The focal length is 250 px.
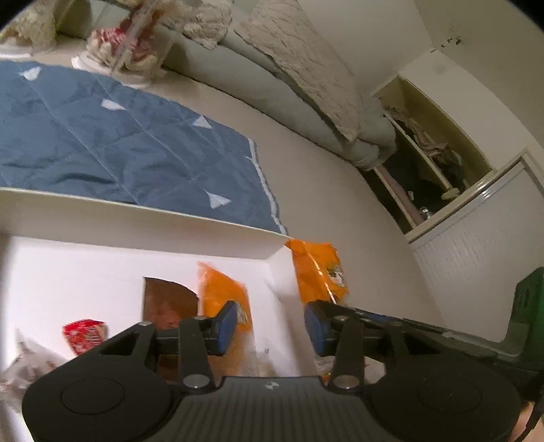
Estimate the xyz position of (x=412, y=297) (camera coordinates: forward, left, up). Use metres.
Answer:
(0.806, -0.510, -0.177)

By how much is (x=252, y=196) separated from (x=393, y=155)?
1.318 meters

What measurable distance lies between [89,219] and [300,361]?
0.839 ft

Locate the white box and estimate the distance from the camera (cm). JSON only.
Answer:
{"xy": [136, 221], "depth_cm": 18.9}

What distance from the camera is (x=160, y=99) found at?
357 millimetres

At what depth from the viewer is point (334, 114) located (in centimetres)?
90.5

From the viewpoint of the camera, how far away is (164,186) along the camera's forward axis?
0.926ft

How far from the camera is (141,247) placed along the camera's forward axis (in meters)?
0.214

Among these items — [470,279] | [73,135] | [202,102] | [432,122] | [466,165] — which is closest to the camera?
[73,135]

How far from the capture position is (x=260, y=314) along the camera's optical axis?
0.916 ft

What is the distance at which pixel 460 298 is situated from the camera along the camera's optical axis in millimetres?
958

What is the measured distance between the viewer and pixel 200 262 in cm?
25.8

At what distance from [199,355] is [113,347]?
0.034 meters

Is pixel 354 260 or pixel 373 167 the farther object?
pixel 373 167

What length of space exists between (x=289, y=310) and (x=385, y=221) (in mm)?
976

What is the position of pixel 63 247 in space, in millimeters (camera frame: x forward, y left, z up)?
(157, 172, 1)

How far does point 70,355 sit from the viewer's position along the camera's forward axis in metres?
0.123

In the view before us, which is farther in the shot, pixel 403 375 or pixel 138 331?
pixel 138 331
